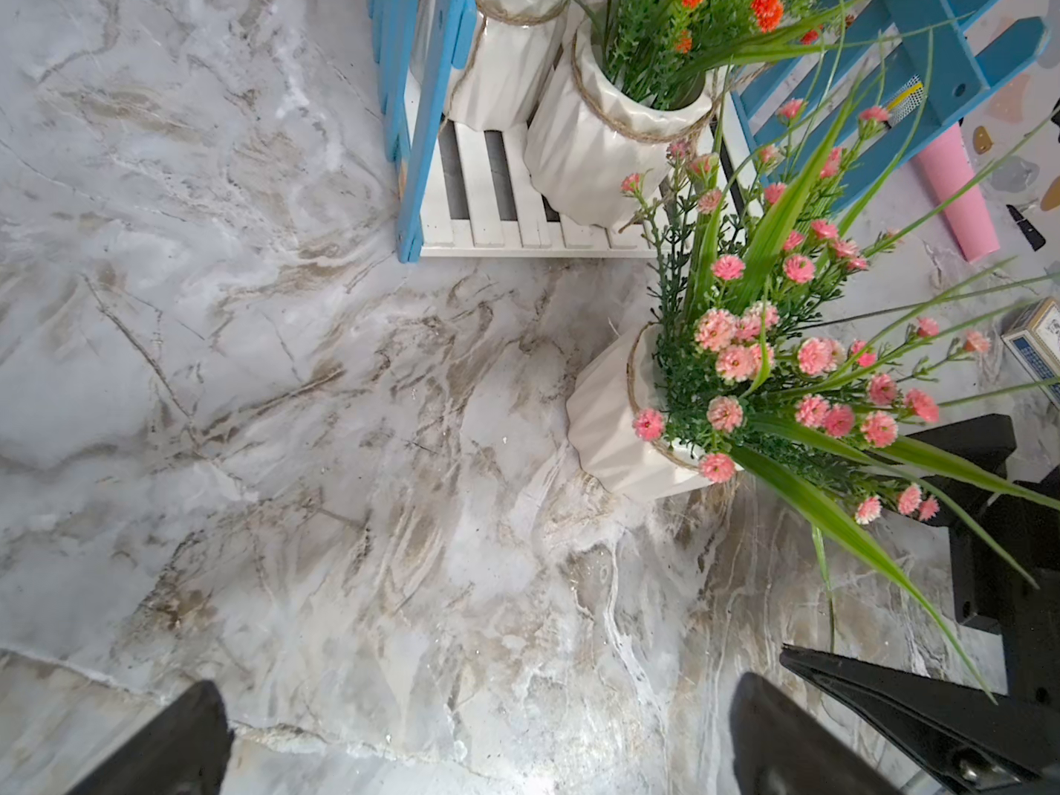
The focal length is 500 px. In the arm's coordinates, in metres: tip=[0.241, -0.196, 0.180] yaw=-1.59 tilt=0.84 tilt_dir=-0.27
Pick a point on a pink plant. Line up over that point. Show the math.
Pink plant: at (727, 412)
Where the gripper would land: (388, 645)
Offset right in the picture ≈ 0.116 m
Offset up in the picture ≈ 0.085 m
Picture right, in the arm's axes = (cos(yaw), sin(yaw)) = (cos(-1.59), sin(-1.59)) = (-0.019, -1.000)
Picture up, in the arm's axes = (-sin(yaw), cos(yaw)) = (1.000, -0.019)
Move = offset right · picture right + offset up · picture up = 0.116 · (-0.019, -1.000) + 0.085 · (1.000, -0.019) = (0.083, -0.118) m
New position = tip + move = (0.241, -0.196) + (0.083, -0.118) = (0.324, -0.314) m
Length of the move = √(0.083² + (-0.118)²) = 0.144 m
Lined up already (within 0.02 m)? 0.144 ≥ 0.02, so no
